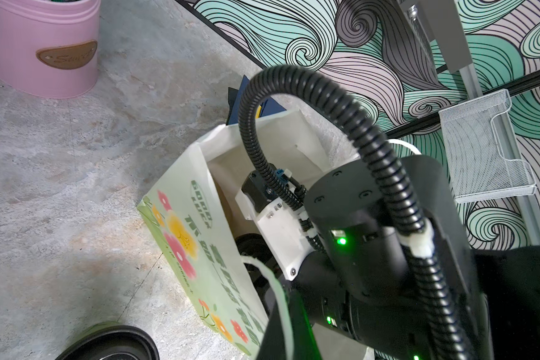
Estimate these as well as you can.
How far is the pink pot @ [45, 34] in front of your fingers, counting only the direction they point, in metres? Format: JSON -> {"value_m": 0.176}
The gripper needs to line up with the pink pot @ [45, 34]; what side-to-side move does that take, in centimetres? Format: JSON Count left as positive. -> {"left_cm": 22.4}
